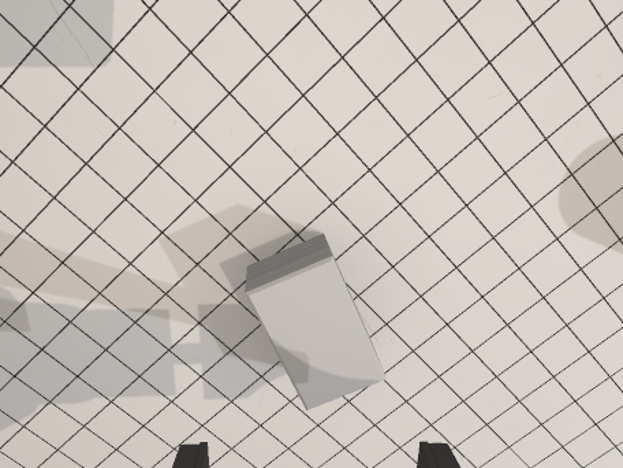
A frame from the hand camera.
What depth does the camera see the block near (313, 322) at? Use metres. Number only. 0.158
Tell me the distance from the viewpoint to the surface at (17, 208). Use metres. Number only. 0.159
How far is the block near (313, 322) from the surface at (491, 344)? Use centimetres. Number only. 8.6
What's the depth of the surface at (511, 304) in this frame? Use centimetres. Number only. 19.2
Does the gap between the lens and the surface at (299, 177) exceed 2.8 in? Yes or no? yes
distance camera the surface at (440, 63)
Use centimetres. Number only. 15.8
